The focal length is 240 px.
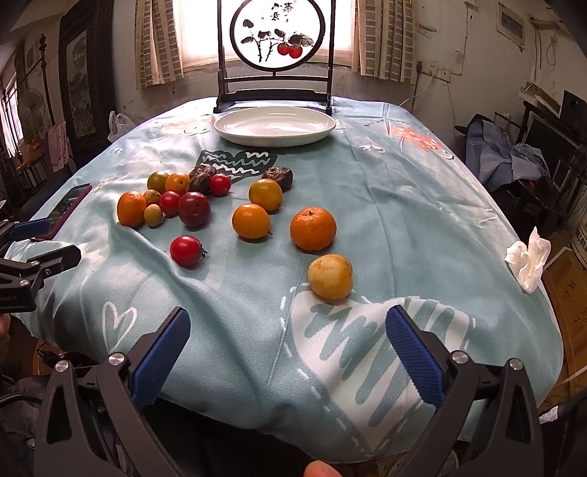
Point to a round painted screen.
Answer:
[277,29]

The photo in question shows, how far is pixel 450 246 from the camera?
221 mm

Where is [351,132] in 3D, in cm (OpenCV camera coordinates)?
(12.7, -23.2, 46.7)

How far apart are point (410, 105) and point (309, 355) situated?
4.596ft

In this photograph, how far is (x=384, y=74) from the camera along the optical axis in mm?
869

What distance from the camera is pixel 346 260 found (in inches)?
7.11

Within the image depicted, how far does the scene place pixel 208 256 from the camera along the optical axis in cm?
22.1

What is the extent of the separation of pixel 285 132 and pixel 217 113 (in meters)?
0.32

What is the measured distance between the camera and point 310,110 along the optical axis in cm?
52.3

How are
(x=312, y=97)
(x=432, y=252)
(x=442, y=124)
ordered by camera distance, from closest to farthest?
(x=432, y=252) < (x=312, y=97) < (x=442, y=124)

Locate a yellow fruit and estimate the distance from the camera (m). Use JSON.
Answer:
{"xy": [329, 276], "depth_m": 0.172}

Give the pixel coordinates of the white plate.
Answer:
[224,126]

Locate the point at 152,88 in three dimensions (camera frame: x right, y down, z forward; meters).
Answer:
(-0.953, -1.033, 1.143)

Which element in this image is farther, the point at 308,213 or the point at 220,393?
the point at 308,213

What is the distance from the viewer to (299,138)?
1.236ft

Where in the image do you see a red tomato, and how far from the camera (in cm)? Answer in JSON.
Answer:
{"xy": [185, 250], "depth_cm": 20.0}

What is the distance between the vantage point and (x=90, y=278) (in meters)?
0.17

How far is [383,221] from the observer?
0.846ft

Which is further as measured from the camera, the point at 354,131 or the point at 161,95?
the point at 161,95

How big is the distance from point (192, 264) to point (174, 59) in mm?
1432

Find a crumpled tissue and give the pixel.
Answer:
(528, 259)

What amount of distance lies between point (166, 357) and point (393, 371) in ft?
0.46
